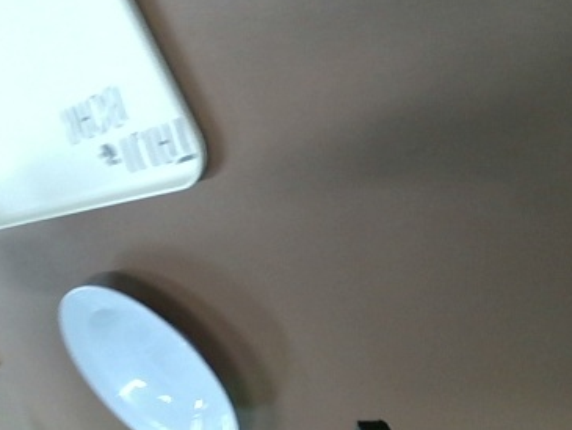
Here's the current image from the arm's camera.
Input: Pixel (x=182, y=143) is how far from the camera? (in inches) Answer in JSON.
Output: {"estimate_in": 16.4}
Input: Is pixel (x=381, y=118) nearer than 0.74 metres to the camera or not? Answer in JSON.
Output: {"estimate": true}
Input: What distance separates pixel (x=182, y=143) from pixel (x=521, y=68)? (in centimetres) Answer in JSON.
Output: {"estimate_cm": 22.2}
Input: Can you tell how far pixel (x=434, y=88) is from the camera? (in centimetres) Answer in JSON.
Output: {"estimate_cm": 30.5}
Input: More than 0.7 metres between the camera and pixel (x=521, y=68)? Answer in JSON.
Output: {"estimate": false}
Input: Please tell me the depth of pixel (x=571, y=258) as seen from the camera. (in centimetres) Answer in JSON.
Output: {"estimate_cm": 31.7}
